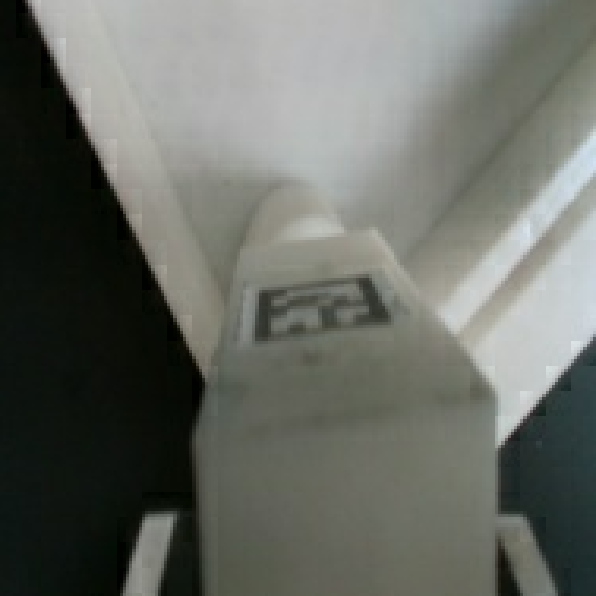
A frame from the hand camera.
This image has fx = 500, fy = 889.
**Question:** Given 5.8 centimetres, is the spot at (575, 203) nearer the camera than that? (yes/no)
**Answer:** No.

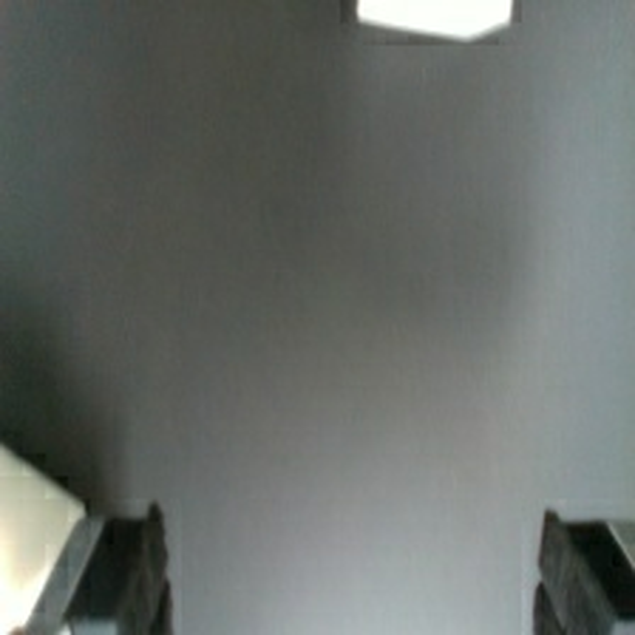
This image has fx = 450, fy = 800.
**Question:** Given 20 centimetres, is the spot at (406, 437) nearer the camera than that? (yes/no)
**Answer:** Yes.

